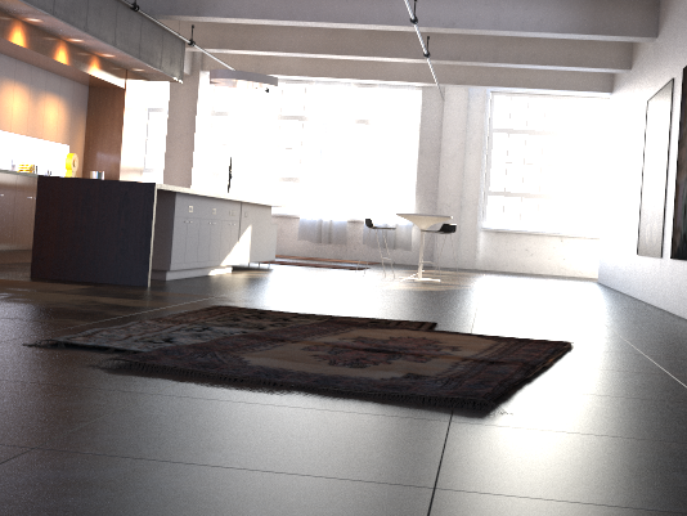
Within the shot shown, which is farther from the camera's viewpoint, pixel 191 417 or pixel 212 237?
pixel 212 237

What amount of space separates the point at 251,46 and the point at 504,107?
723 centimetres

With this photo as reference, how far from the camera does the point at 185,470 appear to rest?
302 cm

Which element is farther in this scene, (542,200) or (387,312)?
(542,200)

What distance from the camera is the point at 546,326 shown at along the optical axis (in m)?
9.11

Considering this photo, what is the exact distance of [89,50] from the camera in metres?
14.6

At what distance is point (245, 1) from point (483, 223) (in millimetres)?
9780

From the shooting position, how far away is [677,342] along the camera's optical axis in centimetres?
836

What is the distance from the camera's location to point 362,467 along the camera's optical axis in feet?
10.5

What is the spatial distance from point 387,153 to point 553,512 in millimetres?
21327

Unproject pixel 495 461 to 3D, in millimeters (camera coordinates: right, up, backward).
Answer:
(457, -607, -3440)

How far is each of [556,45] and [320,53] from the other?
3782mm

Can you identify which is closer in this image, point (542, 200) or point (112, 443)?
point (112, 443)

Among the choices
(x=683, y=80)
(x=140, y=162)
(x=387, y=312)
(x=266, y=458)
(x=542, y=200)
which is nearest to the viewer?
(x=266, y=458)

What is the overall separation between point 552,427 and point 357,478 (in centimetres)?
128

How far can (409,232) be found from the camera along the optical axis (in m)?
23.7

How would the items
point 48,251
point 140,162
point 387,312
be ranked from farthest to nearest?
point 140,162 → point 48,251 → point 387,312

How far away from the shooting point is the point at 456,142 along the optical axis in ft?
77.6

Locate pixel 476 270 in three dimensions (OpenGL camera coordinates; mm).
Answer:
(2675, -251, -22921)

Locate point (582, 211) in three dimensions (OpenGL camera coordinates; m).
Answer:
(4.98, 0.97, -23.75)

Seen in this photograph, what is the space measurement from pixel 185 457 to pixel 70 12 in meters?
10.4

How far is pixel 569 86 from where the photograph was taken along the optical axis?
68.1 ft

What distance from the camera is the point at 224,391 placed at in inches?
175
